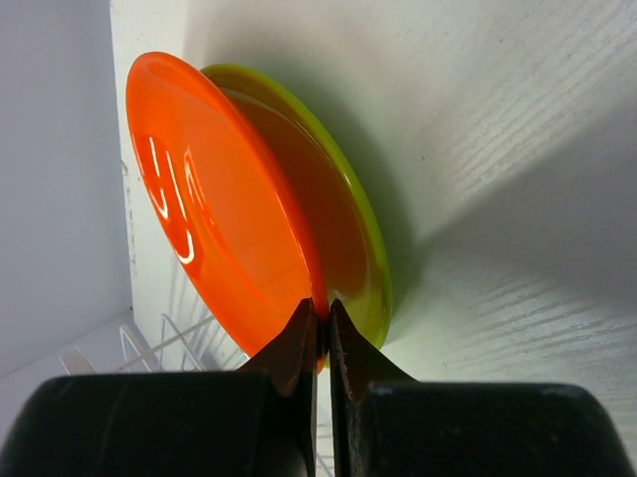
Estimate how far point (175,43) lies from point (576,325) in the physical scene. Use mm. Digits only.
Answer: 220
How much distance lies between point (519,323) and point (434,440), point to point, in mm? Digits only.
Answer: 110
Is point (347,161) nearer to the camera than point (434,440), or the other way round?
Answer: point (434,440)
